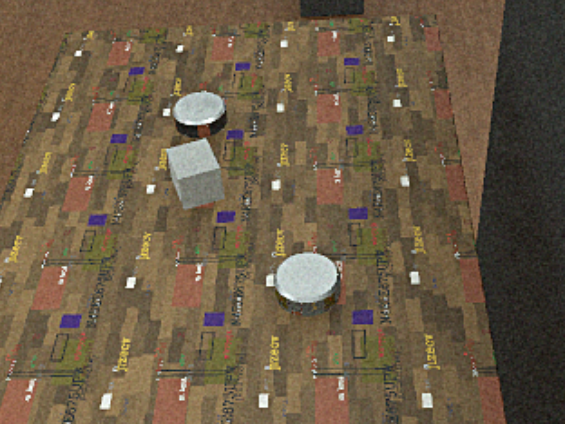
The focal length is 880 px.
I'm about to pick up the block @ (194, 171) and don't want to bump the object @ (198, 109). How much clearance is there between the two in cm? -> around 7.2 cm
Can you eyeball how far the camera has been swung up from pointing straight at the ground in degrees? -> around 47°
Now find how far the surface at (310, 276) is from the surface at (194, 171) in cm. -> around 24.6 cm
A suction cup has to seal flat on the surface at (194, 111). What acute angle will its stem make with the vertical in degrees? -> around 1°
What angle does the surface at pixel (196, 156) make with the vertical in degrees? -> around 90°
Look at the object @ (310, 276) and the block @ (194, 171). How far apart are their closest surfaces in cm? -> around 18.0 cm
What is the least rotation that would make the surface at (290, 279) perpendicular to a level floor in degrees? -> around 90°
